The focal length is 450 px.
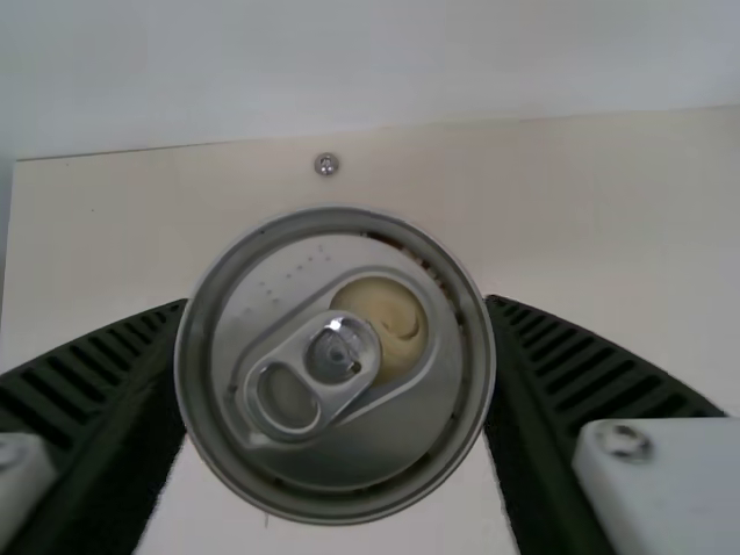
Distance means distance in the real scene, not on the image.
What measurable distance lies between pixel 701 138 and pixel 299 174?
0.23 metres

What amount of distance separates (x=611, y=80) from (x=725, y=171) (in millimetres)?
97

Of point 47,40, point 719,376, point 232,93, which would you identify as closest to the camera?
point 47,40

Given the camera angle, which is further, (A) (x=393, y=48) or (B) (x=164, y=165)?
(B) (x=164, y=165)

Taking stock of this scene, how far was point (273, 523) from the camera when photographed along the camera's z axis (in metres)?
0.21

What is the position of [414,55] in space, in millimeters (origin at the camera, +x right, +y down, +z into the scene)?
(19, -96, 193)

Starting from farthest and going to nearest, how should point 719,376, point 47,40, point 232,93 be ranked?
point 719,376 > point 232,93 > point 47,40

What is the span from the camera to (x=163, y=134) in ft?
0.76

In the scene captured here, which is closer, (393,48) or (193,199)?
(393,48)

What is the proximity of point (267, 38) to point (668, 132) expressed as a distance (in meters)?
0.23

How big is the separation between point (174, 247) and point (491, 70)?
17.8cm

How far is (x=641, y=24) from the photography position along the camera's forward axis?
0.19 metres

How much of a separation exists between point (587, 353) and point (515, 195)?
170 millimetres

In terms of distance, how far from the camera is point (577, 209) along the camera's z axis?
0.809 ft

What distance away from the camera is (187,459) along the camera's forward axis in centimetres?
21.0

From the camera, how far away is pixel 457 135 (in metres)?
0.25

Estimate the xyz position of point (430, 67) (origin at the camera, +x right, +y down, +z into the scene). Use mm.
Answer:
(27, -95, 203)

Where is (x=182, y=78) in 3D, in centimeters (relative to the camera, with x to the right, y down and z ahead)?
(-8.1, -8.6, 19.4)

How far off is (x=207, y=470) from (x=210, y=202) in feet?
0.43

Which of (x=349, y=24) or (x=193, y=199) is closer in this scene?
(x=349, y=24)

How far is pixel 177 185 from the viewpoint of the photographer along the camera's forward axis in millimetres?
239

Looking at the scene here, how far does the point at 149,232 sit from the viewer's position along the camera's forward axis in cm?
23.3

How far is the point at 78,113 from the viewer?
0.21m
